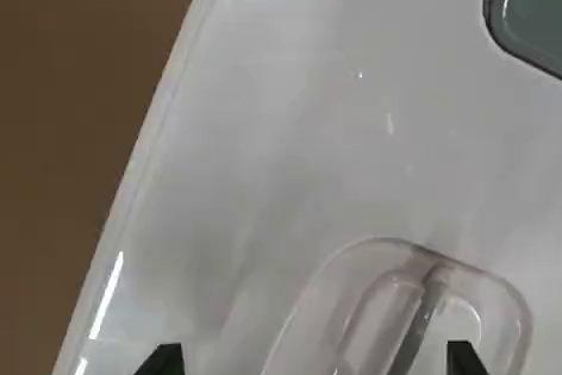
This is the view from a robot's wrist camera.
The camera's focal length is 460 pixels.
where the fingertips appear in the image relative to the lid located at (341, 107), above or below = below
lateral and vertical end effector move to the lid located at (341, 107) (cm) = 0.7 to the right and 8.0 up
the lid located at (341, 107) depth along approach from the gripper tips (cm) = 0.7
